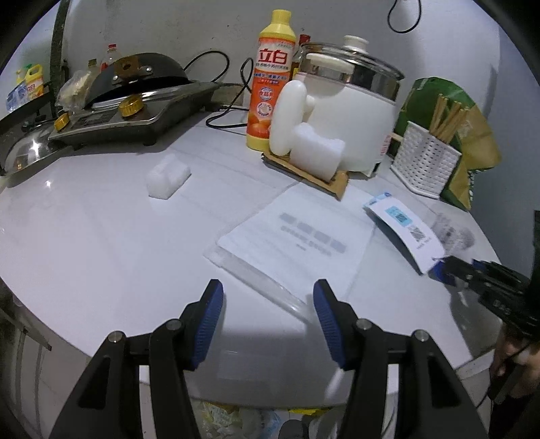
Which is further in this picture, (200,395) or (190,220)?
(190,220)

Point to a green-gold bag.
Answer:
[469, 134]

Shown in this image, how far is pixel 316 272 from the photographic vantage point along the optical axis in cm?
16.5

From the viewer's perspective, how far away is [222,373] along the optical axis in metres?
0.101

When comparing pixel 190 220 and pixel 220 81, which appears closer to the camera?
pixel 190 220

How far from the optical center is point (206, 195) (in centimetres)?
21.8

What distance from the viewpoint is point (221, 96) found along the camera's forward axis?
0.548m

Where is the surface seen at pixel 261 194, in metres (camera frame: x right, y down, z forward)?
(-0.007, -0.040, 0.231)

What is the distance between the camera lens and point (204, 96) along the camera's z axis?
16.62 inches

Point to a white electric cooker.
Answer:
(351, 111)

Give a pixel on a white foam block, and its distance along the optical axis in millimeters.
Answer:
(167, 176), 200 millimeters

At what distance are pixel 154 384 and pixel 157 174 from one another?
200mm

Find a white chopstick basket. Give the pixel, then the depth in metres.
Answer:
[425,158], 0.267 metres

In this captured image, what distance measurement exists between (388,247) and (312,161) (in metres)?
0.135

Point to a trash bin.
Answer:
(256, 419)

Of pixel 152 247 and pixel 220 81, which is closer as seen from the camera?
pixel 152 247

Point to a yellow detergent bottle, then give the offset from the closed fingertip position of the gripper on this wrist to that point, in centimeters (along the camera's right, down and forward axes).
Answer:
[270, 80], offset (0.5, -24.2, 10.3)

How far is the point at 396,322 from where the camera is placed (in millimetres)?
135

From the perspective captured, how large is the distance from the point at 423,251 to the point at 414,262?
1.9 cm

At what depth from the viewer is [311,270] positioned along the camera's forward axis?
165 millimetres

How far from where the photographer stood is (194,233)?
178 millimetres

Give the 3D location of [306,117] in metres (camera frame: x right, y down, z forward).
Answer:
(0.053, -0.151, 0.244)

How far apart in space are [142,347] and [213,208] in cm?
15.7
